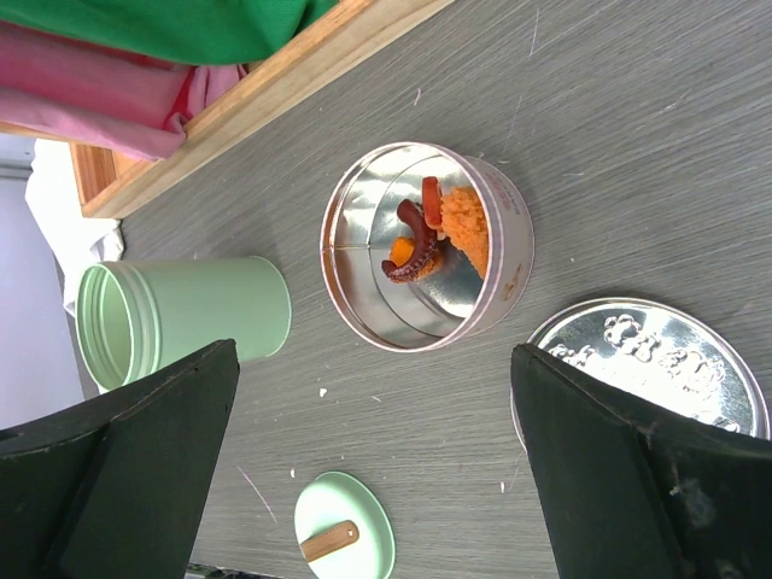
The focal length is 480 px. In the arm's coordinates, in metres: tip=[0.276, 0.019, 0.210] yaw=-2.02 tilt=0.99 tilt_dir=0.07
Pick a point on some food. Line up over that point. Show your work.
Food: at (454, 216)
Going straight down, the gripper lands at: (562, 307)
Gap right in the image ≈ -0.055 m
Gap up in the image ≈ 0.058 m
Image right, in the arm's axes = (cos(yaw), sin(yaw)) = (cos(-2.02), sin(-2.02)) = (-0.434, -0.901)
Image up, in the arm's axes = (-sin(yaw), cos(yaw)) = (0.901, -0.434)
Move = gap right · image right + gap up · image up = -0.055 · (-0.434, -0.901) + 0.058 · (0.901, -0.434) = (0.076, 0.024) m
Target = tip + move = (0.276, 0.019) + (0.076, 0.024) = (0.352, 0.043) m
Distance to move = √(0.076² + 0.024²) = 0.080 m
Lined up already (within 0.02 m)? 0.080 ≥ 0.02, so no
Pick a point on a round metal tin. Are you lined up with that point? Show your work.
Round metal tin: at (642, 346)
Going straight down, the gripper lands at: (562, 307)
Gap right in the image ≈ 0.047 m
Gap up in the image ≈ -0.022 m
Image right, in the arm's axes = (cos(yaw), sin(yaw)) = (cos(-2.02), sin(-2.02)) = (-0.434, -0.901)
Image up, in the arm's axes = (-sin(yaw), cos(yaw)) = (0.901, -0.434)
Move = gap right · image right + gap up · image up = 0.047 · (-0.434, -0.901) + (-0.022) · (0.901, -0.434) = (-0.040, -0.033) m
Target = tip + move = (0.276, 0.019) + (-0.040, -0.033) = (0.236, -0.014) m
Distance to move = √((-0.040)² + (-0.033)²) = 0.052 m
Lined up (within 0.02 m)? 0.052 ≥ 0.02, so no
